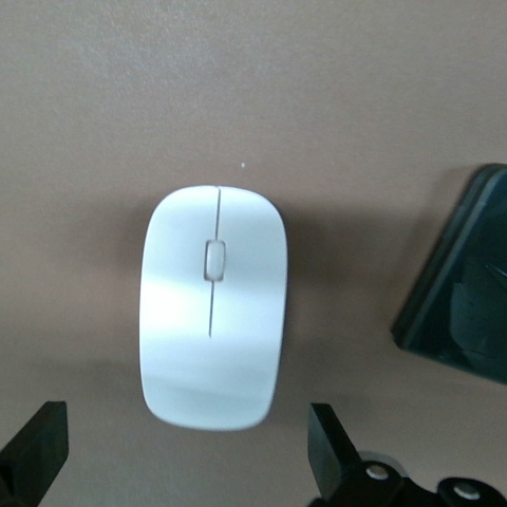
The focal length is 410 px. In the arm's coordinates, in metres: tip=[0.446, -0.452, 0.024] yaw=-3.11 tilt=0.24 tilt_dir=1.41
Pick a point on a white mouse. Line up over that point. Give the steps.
White mouse: pixel (211, 306)
Going straight down, the gripper lands at: (193, 384)
Offset right in the picture ≈ 0.009 m
Offset up in the picture ≈ 0.039 m
Picture right, in the arm's axes = (cos(yaw), sin(yaw)) = (cos(-3.11), sin(-3.11)) = (-1.000, -0.032)
Picture up, in the arm's axes = (-sin(yaw), cos(yaw)) = (0.032, -1.000)
Move = offset right × picture right + offset up × picture up = 0.009 × (-1.000, -0.032) + 0.039 × (0.032, -1.000) = (-0.008, -0.039) m
New position = tip + move = (0.446, -0.452) + (-0.008, -0.039) = (0.438, -0.491) m
Length of the move = √((-0.008)² + (-0.039)²) = 0.040 m
Lined up to begin with (within 0.02 m)? 0.040 ≥ 0.02, so no
